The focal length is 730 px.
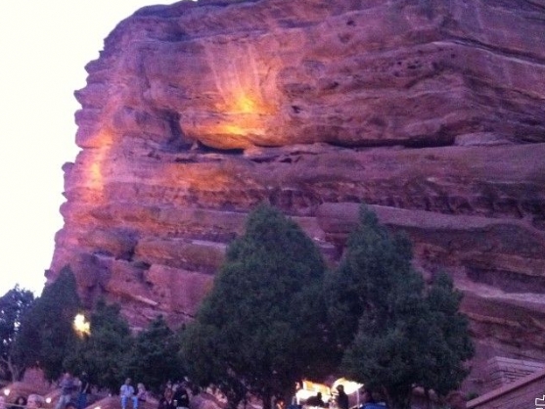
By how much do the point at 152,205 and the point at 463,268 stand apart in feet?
67.0

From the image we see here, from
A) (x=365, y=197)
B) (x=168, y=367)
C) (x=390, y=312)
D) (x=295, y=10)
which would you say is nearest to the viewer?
(x=390, y=312)

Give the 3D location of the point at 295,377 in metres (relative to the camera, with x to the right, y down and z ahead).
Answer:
(0.67, 5.11, 21.63)

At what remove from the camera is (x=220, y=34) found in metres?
41.7

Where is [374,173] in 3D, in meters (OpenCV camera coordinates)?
(4.60, -1.39, 32.89)

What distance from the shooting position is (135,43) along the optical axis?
46311 mm

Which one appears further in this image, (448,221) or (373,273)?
(448,221)

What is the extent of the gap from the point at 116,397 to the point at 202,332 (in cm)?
515

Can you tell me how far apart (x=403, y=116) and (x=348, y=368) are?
18.0 meters

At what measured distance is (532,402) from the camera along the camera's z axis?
10.4 m

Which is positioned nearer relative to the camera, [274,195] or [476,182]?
[476,182]

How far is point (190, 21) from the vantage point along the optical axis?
147ft

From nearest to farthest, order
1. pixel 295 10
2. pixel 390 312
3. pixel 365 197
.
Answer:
1. pixel 390 312
2. pixel 365 197
3. pixel 295 10

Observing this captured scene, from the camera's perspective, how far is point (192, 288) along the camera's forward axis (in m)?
36.0

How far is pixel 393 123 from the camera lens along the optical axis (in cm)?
3443

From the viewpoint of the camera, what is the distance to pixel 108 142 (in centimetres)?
4713

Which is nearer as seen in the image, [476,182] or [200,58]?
[476,182]

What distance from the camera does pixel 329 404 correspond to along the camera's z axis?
82.5 ft

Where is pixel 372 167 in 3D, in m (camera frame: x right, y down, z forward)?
(4.56, -1.68, 33.26)

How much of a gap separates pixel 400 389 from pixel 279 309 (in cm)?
468

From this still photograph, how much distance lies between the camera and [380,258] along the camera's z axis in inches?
810

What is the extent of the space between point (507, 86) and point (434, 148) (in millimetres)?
4557

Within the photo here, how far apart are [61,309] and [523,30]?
25984 millimetres
